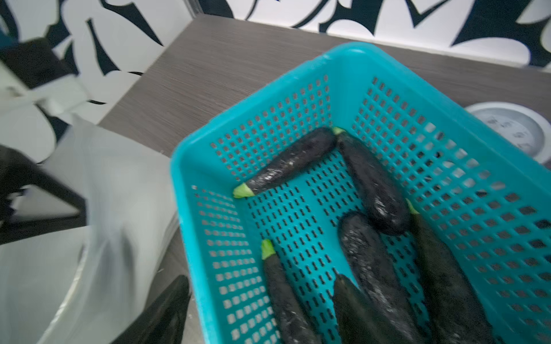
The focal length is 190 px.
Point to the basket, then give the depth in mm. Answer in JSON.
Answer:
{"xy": [186, 238], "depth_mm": 177}

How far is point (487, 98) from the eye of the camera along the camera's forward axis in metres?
0.265

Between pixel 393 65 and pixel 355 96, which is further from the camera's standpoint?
pixel 355 96

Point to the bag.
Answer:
[113,193]

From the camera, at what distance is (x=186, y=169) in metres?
0.219

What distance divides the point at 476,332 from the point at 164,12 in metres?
0.813

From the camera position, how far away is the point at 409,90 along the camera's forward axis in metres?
0.182

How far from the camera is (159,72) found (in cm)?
51.0

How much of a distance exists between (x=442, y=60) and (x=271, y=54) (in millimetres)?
305

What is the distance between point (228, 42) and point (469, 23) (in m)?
0.459

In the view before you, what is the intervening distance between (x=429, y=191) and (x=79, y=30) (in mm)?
719

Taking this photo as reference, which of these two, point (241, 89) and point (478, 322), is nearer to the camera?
point (478, 322)

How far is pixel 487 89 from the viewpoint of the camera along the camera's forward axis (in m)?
0.270

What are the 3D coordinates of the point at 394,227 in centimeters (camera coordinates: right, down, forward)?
(13.5, 5.2, 20.1)

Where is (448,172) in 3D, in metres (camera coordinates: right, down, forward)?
(0.170, -0.001, 0.178)

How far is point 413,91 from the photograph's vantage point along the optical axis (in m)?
0.179

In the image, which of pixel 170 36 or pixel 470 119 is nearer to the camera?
pixel 470 119

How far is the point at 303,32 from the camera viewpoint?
42.7 cm

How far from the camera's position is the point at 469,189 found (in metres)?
0.168
